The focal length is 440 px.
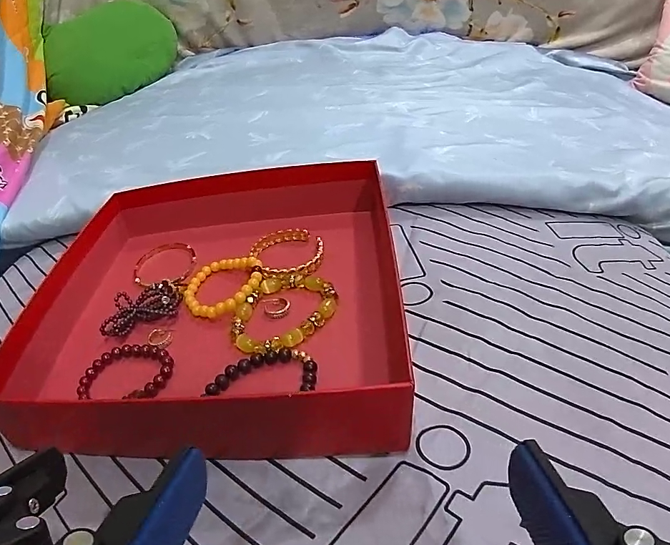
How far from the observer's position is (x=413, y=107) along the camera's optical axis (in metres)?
0.533

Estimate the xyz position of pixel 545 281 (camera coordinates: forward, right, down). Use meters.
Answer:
(0.290, 0.148, 0.003)

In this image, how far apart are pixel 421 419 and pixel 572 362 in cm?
10.0

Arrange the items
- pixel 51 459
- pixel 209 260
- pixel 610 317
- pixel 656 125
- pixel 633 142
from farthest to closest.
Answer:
1. pixel 656 125
2. pixel 633 142
3. pixel 209 260
4. pixel 610 317
5. pixel 51 459

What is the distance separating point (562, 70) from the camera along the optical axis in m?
0.820

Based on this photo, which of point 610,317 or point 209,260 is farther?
point 209,260

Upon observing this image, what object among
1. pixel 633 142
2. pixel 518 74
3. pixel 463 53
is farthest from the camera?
pixel 463 53

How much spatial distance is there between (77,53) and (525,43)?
1.061 meters

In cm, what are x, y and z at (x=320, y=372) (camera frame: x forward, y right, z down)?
(24.0, -0.8, 5.5)

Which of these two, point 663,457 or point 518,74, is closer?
point 663,457

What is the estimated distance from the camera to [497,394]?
0.217 metres

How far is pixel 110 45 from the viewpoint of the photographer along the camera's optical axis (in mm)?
827

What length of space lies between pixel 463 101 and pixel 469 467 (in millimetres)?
514

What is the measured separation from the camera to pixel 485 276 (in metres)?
0.299

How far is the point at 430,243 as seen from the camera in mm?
336

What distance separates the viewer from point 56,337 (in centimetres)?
27.1

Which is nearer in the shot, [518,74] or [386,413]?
[386,413]

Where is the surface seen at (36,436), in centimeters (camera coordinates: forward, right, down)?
(19.4, -16.9, 8.4)

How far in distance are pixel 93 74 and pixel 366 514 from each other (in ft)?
3.280

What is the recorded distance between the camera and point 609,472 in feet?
0.551

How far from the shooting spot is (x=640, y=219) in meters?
0.365

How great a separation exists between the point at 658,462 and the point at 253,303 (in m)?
0.262

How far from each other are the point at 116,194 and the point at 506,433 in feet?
1.203
